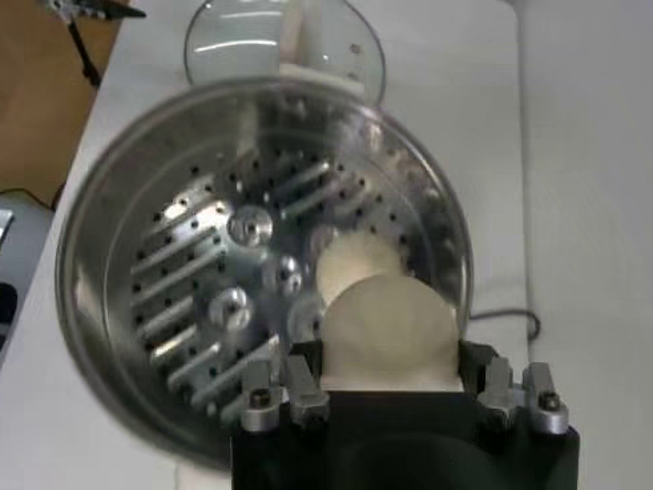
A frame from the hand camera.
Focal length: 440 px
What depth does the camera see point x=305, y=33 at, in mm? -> 599 millimeters
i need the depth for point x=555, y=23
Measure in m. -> 0.70 meters
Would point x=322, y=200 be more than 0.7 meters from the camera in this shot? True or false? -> False
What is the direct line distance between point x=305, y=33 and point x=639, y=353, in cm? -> 63 centimeters
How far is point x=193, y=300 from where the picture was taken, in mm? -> 376 millimeters
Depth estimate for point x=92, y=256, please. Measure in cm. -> 34 centimeters
